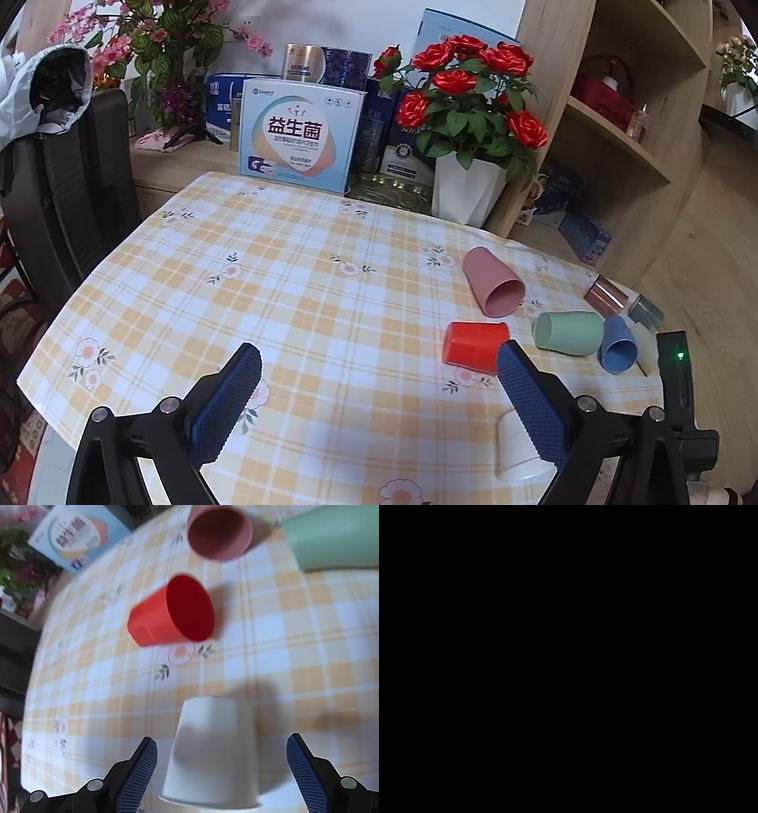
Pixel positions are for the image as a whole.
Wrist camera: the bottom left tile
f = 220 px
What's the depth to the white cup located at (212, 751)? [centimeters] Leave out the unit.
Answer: 11.6
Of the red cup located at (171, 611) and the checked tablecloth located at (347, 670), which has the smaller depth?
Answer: checked tablecloth
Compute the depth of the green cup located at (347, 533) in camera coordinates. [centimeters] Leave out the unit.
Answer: 12.0
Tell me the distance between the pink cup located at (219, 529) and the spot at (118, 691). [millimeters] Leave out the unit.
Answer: 233
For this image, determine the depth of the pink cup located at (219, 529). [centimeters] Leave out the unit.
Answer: 24.2
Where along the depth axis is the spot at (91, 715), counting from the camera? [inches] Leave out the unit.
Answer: 10.5
